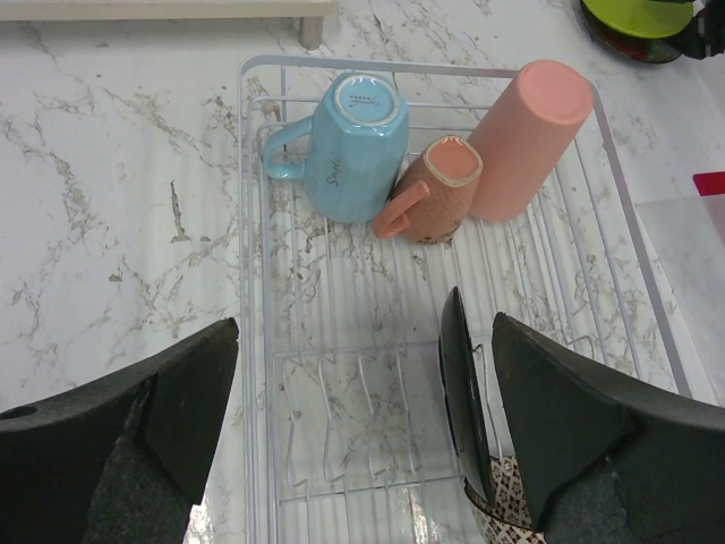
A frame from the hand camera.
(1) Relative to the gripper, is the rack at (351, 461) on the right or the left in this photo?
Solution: left
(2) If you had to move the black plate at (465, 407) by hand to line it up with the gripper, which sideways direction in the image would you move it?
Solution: left
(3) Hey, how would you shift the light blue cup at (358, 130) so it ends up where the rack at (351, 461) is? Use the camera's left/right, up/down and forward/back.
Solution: left 0.7 cm, down 25.1 cm, forward 5.1 cm
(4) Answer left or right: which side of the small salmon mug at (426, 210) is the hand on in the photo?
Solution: left
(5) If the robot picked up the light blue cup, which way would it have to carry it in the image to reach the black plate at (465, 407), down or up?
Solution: down
